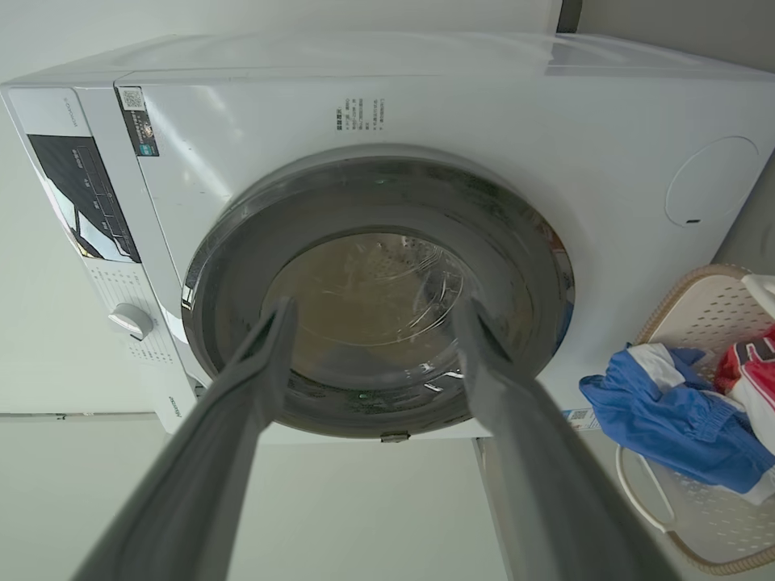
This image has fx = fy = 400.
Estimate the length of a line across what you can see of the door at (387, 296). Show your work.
Actual span: about 44.5 cm
Edges: (184, 284), (565, 308)
Apparent span = sqrt((565 - 184)^2 + (308 - 284)^2) = 382 px
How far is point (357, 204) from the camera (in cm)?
39.8
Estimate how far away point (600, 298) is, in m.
0.55
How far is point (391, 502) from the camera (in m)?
1.40
